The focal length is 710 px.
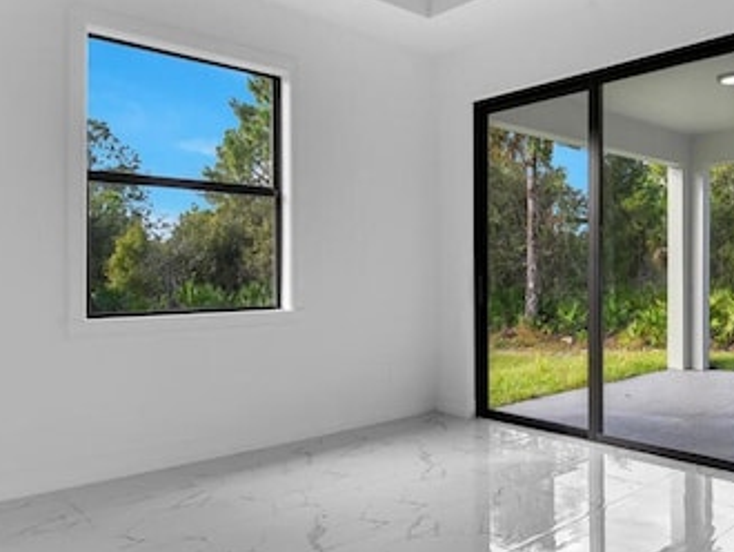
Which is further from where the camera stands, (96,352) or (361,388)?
(361,388)

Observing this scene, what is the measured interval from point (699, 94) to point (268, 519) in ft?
10.8

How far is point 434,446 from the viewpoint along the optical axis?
13.7 ft

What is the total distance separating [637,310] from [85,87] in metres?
3.30

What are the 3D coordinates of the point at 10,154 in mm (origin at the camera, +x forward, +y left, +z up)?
(3560, 1591, 553)

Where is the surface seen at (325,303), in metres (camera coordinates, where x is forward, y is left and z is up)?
(4.57, 0.23, -0.17)

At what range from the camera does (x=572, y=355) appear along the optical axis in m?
4.45

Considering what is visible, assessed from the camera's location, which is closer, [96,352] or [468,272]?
[96,352]

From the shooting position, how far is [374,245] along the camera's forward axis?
480 cm

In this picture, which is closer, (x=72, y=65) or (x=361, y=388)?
(x=72, y=65)

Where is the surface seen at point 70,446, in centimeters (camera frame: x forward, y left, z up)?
(372, 140, -82)

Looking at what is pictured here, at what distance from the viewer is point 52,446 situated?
367cm

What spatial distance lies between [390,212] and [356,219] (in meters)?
0.29

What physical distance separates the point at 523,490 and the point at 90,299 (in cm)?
235

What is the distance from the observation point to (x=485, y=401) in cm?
482

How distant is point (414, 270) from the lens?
5.01 meters

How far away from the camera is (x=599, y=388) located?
13.6 ft

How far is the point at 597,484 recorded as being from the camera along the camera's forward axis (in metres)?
3.33

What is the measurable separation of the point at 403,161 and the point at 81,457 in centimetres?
263

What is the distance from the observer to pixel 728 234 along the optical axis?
364cm

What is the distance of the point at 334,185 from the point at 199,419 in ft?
5.28
